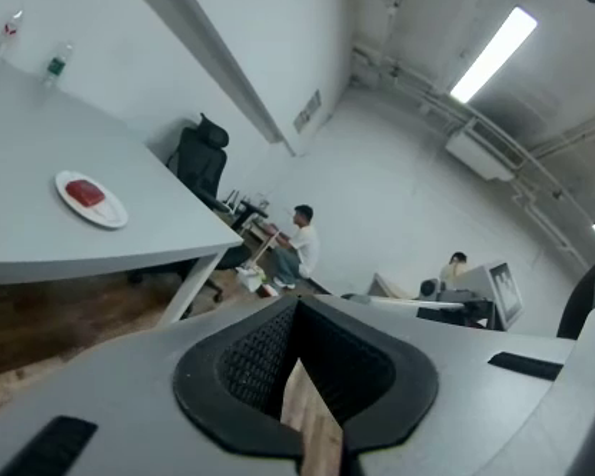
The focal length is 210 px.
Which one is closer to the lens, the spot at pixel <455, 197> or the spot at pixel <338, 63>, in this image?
the spot at pixel <338, 63>
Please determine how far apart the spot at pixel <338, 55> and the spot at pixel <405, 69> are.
about 0.82m
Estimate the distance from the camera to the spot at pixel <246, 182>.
about 2.67m
